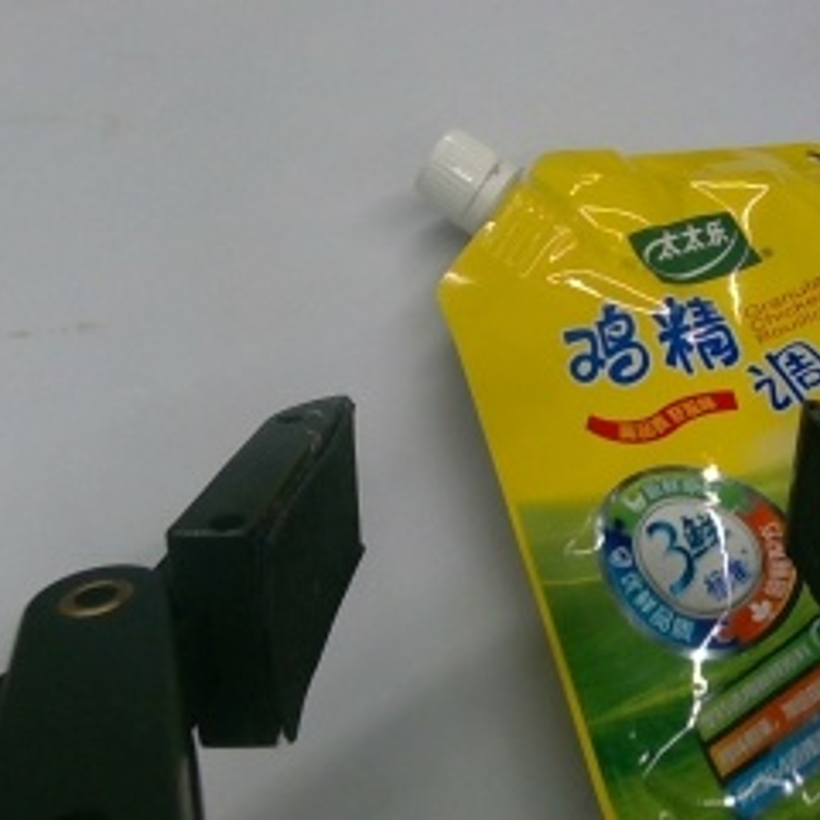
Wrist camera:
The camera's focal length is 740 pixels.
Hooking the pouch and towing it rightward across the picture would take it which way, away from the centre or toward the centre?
Away from the centre.
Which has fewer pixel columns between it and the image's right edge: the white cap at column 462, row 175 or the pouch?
The pouch.
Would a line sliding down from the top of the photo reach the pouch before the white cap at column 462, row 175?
No.
